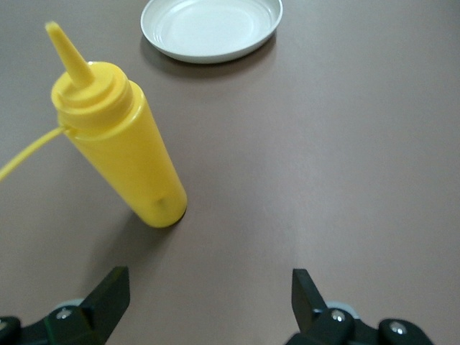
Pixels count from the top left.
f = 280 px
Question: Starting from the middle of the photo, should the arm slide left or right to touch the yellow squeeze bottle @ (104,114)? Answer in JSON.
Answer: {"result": "left"}

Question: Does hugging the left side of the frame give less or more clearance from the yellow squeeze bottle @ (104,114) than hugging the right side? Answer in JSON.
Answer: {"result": "less"}

